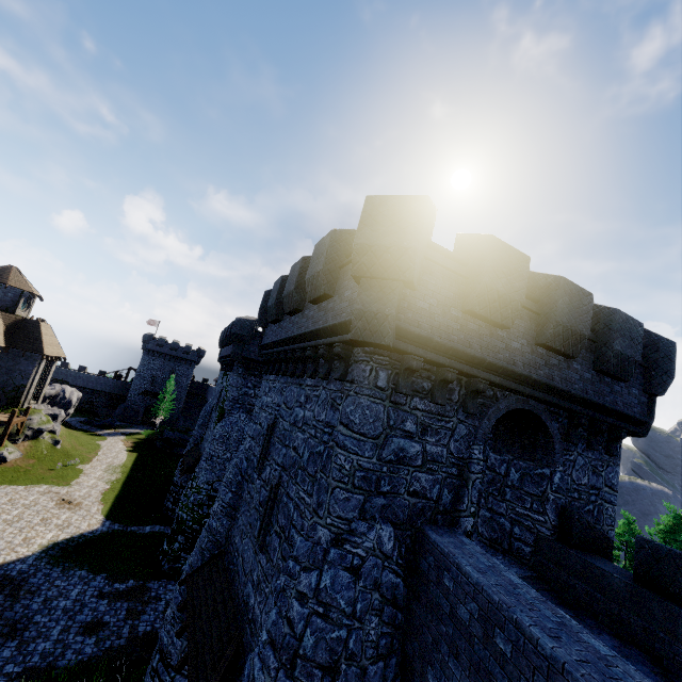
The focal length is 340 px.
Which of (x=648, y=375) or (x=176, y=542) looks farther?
(x=176, y=542)

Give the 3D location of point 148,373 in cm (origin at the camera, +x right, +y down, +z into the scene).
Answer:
(-3793, 641, 6725)

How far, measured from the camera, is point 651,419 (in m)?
10.7

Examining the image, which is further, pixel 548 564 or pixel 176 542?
pixel 176 542

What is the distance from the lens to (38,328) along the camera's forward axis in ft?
118

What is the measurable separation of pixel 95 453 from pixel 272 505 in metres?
41.2

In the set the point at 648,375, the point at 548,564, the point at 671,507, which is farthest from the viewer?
the point at 671,507

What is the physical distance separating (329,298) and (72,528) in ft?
87.2

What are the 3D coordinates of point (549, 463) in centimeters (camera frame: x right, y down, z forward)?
(585, 343, 958)

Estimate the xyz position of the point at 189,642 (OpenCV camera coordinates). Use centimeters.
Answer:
(-421, 834, 945)

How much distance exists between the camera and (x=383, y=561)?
6711mm

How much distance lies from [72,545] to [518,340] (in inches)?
1104

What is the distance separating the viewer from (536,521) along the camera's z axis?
9422 millimetres

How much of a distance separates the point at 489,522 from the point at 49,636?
62.7 ft

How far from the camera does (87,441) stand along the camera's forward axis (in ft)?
144

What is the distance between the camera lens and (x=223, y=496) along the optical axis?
13.8 m

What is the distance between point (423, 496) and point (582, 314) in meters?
6.19

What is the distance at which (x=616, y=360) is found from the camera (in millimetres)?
9555

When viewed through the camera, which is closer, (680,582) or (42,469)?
(680,582)

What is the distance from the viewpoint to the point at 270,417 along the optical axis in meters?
12.8

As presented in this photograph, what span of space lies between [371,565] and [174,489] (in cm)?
2935

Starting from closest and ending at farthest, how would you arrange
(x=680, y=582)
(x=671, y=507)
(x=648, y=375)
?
(x=680, y=582), (x=648, y=375), (x=671, y=507)

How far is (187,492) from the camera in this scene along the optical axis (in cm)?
2322
